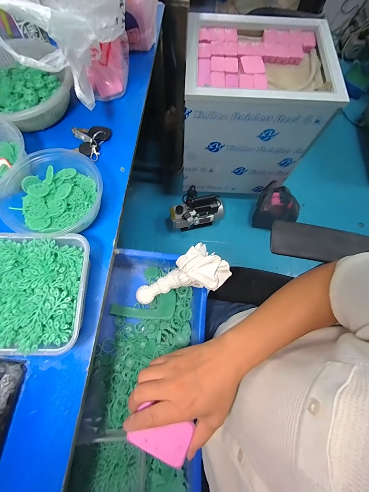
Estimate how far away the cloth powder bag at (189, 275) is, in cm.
42.1
